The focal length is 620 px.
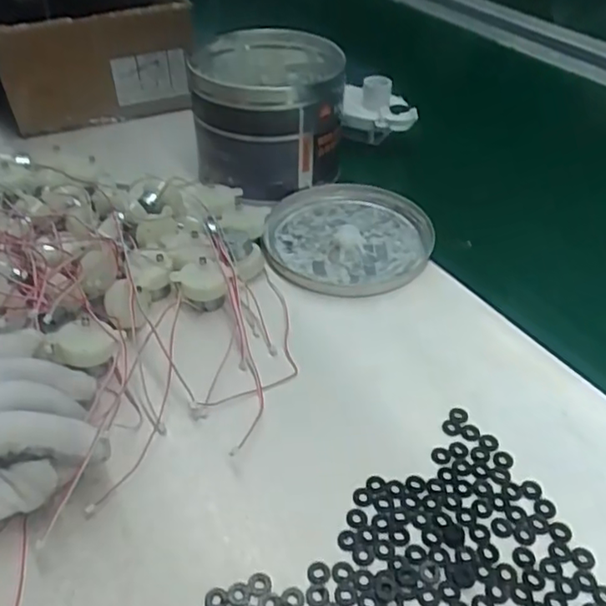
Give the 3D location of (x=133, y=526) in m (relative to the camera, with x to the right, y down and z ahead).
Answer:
(-0.084, 0.110, 0.306)

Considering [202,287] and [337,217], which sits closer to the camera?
[202,287]

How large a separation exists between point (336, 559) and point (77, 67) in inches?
18.75

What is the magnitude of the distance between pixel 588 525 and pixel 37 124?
1.786 feet

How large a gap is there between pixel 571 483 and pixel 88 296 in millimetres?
304

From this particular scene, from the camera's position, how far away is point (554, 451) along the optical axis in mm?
340

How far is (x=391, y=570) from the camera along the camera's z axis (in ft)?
0.954

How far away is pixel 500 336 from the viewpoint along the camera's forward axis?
1.309 ft

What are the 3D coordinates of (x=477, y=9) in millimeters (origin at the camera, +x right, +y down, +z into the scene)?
(264, -444, 937)

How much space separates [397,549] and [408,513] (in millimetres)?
21

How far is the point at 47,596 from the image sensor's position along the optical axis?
0.917 ft

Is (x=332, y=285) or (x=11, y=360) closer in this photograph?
(x=11, y=360)

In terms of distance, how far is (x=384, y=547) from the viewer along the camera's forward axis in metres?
0.299

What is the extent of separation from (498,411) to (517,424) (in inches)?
0.50

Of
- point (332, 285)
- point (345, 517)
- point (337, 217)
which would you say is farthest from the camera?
point (337, 217)

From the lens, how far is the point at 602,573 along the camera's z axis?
0.290m

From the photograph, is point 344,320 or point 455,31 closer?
point 344,320

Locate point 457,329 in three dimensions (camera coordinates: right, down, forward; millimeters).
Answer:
(101, 17, 404)

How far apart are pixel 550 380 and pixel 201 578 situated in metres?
0.233

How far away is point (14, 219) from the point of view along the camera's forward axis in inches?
16.99

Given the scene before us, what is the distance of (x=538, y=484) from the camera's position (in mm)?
325

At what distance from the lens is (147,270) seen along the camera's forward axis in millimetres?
411

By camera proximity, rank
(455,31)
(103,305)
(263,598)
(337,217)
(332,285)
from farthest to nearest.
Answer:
1. (455,31)
2. (337,217)
3. (332,285)
4. (103,305)
5. (263,598)
